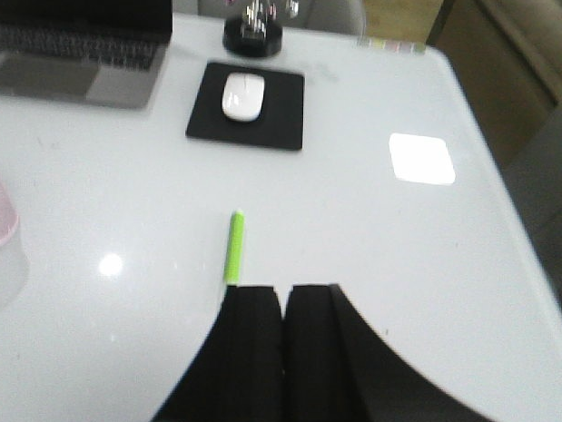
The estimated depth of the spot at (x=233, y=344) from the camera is 8.9 centimeters.
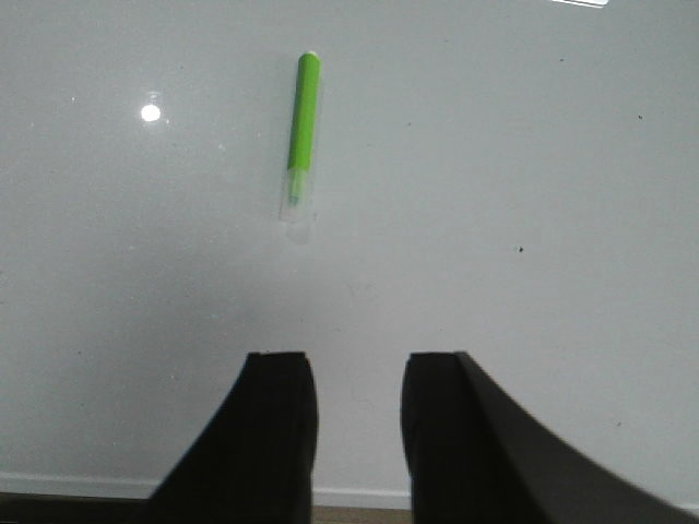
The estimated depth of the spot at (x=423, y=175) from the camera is 39.4 centimeters.
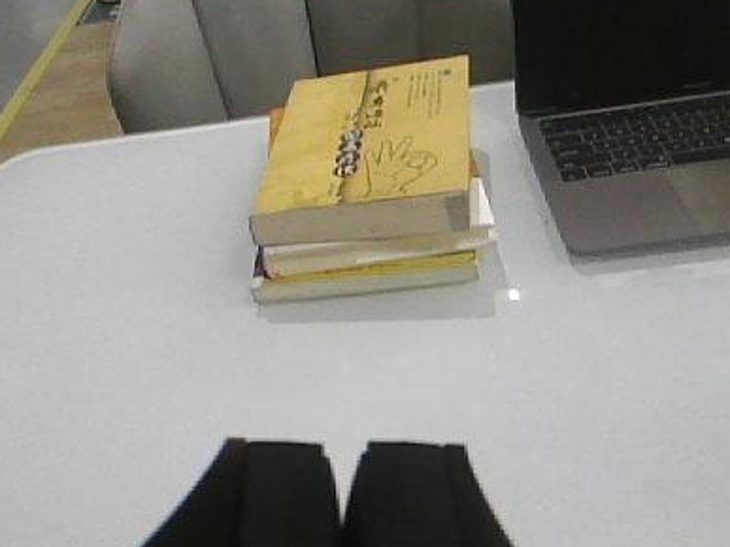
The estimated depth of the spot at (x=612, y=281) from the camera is 59.9 centimeters.
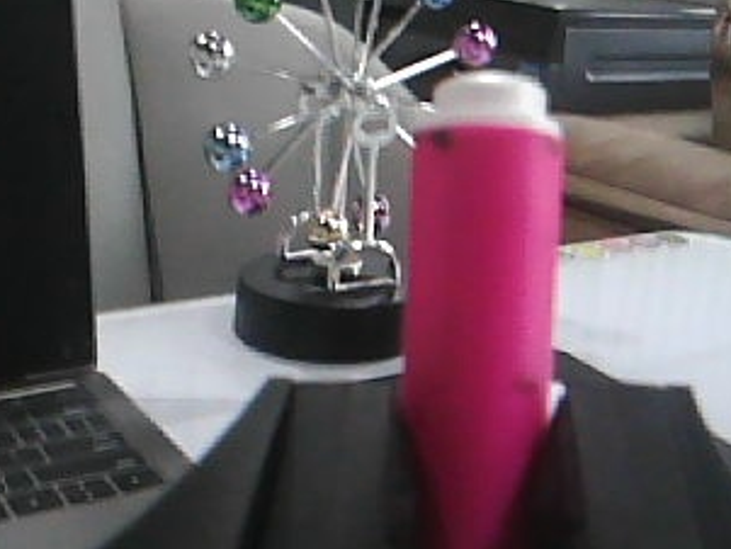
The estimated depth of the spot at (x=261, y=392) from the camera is 11.2 centimeters.
